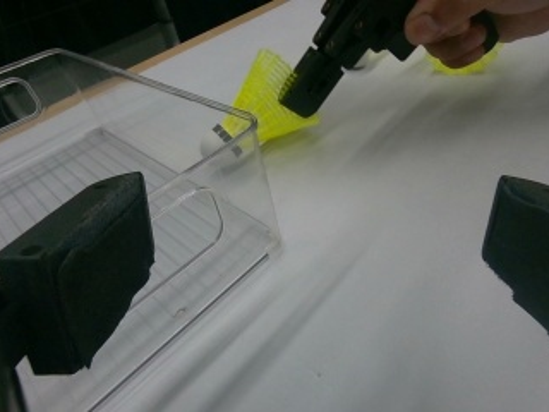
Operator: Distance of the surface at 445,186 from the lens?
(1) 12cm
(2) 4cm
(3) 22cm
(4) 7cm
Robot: 3
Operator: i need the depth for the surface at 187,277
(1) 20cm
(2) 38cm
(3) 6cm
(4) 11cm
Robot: 1
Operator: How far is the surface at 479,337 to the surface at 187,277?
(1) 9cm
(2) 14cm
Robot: 2
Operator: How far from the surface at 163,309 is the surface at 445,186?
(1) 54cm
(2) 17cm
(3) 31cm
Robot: 2
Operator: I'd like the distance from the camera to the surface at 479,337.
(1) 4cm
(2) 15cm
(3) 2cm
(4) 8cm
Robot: 2
